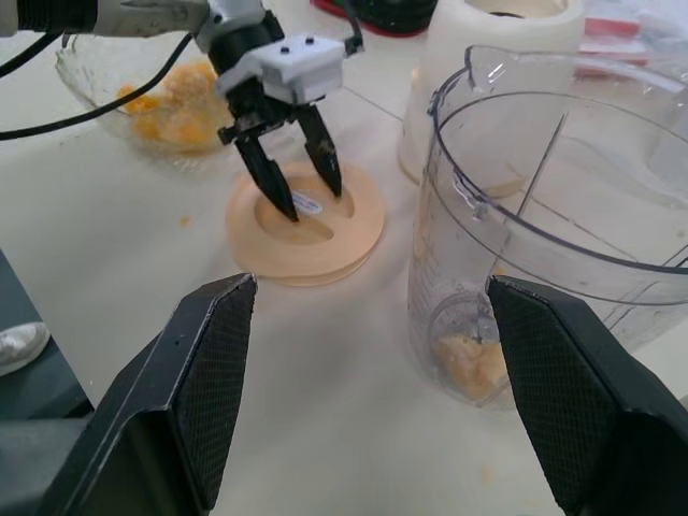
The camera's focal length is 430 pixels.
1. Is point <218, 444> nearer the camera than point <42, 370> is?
yes
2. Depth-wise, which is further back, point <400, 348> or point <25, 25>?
point <400, 348>
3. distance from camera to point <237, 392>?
approximately 83 millimetres
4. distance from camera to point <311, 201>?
approximately 371 millimetres
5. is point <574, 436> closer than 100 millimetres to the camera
yes
